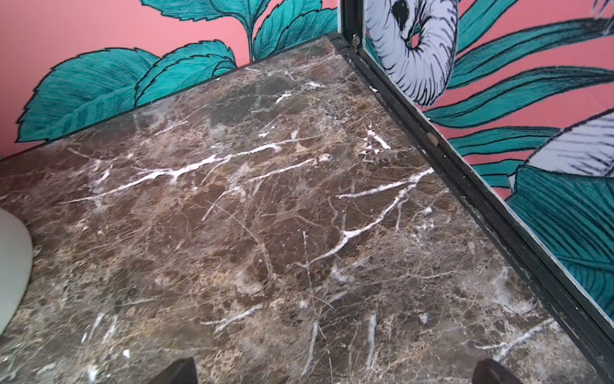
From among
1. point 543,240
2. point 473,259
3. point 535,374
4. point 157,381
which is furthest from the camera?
point 543,240

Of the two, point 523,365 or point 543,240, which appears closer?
point 523,365

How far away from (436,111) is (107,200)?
1.465 feet

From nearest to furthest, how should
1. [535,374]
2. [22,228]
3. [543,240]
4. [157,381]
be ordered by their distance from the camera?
[157,381] → [535,374] → [543,240] → [22,228]

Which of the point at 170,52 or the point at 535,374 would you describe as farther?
the point at 170,52

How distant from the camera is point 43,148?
0.432 m

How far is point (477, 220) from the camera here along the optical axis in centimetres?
27.4

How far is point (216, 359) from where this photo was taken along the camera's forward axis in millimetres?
245

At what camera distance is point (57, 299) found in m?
0.303

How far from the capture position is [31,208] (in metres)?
0.376

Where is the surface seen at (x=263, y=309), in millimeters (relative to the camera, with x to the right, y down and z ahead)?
(-40, 106, 261)

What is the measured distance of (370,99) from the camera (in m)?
0.387

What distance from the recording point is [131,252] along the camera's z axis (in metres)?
0.319

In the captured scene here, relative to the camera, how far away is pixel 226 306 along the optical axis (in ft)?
0.884

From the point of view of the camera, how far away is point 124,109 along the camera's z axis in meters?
0.487

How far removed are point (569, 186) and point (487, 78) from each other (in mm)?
132

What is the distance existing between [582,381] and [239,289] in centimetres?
30.2

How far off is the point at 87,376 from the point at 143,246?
11.9cm

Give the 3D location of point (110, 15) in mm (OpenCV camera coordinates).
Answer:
(-251, -211, 406)

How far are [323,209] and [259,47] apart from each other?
325 millimetres

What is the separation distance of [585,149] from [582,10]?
0.099m

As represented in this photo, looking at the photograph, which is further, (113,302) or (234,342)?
(113,302)

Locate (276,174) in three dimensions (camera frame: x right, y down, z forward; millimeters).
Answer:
(-35, -18, 345)
